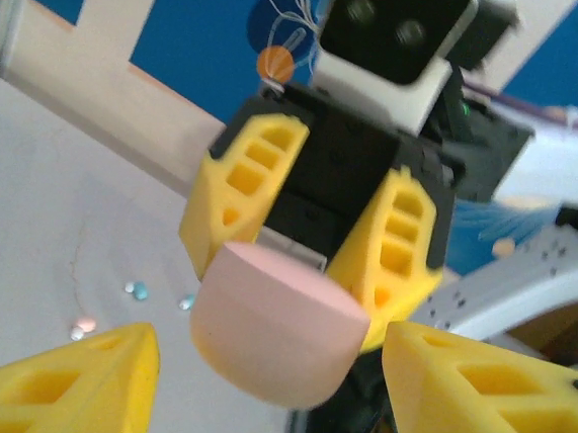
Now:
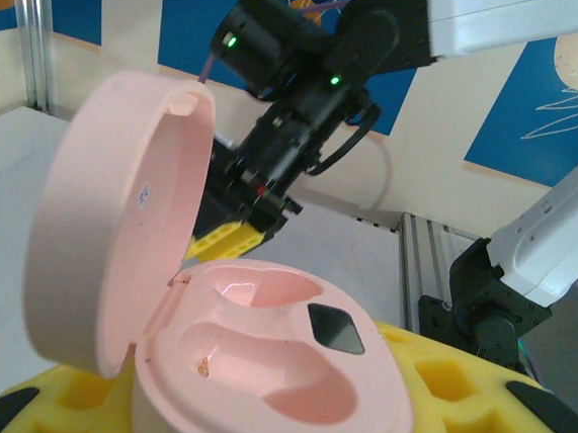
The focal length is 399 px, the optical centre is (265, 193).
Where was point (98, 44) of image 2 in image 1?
[73, 23]
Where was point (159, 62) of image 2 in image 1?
[131, 59]
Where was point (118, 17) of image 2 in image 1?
[102, 5]
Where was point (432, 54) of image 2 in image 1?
moved
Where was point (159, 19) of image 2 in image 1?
[142, 21]
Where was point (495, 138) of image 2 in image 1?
hidden
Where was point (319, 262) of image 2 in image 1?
hidden
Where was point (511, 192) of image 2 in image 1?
hidden
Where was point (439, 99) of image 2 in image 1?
hidden
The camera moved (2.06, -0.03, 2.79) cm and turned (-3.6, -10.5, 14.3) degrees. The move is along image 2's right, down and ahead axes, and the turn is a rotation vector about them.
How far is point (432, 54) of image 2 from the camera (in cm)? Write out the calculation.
Match in image 1: it moved, so can't triangulate
Estimated depth ≈ 27.7 cm
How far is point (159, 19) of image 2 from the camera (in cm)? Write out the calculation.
Match in image 1: (142, 21)
Lens distortion: small
With the camera's turn undone = (142, 21) rotated by (3.6, 10.5, -14.3) degrees = (175, 26)
Parallax in x = 175 − 159 = 16 px
Pixels from centre = 175 − 265 = -90 px
Depth = (focal length × move right − pixels from centre × move ahead) ÷ parallax = (399 × 2.06 − (-90) × 2.79) ÷ 16 = (821.94 − (-251.1)) ÷ 16 = 1073.04 ÷ 16 = 67.1 cm
